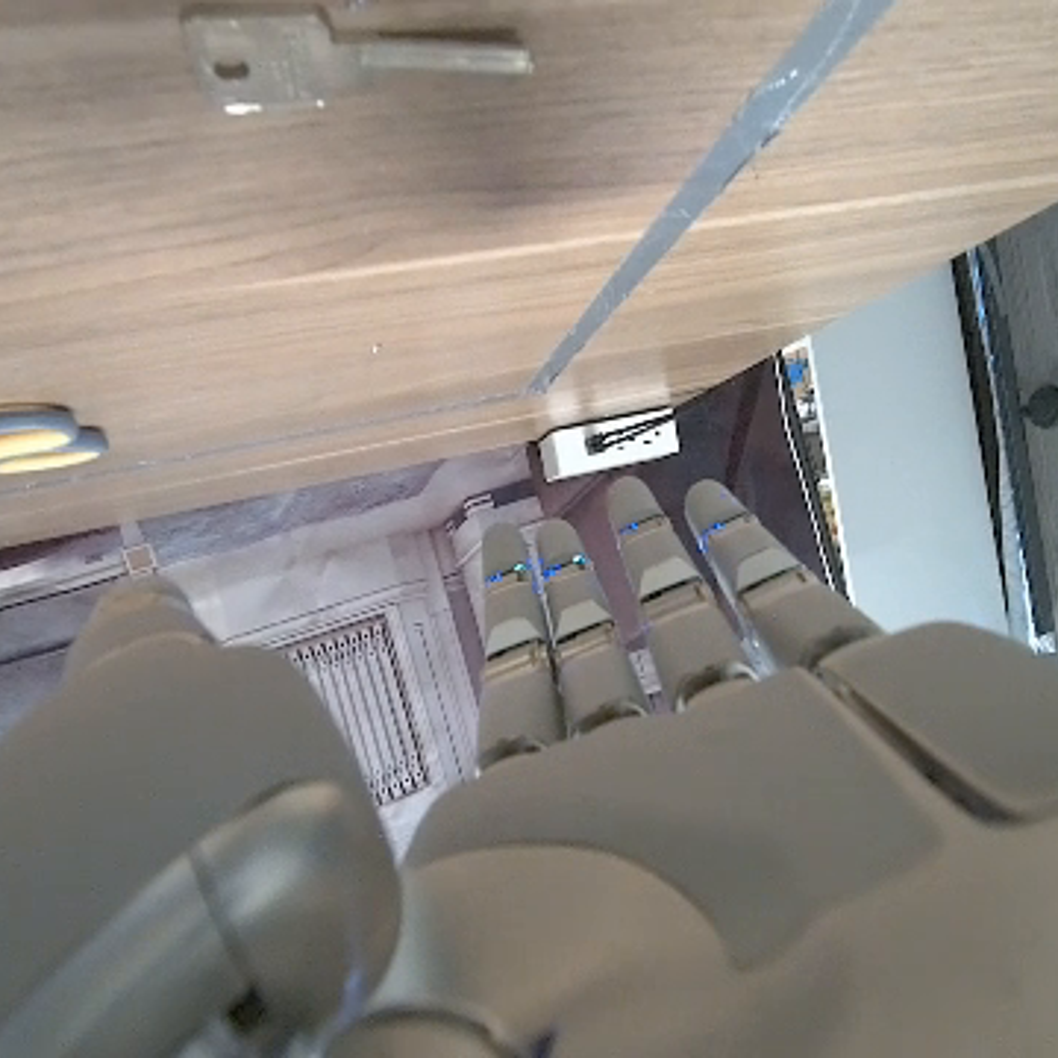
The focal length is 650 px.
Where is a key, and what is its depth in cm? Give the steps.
Pixel: (345, 51)
Edge pixels: (191, 60), (529, 70)
Apparent size = sqrt((529 - 191)**2 + (70 - 60)**2) = 338 px
Real size ~ 6.9 cm
Depth = focal length * real size / apparent size = 650 * 6.9 / 338 = 13.3 cm
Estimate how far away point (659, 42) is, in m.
0.152
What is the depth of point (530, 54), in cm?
14.6
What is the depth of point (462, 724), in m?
0.757
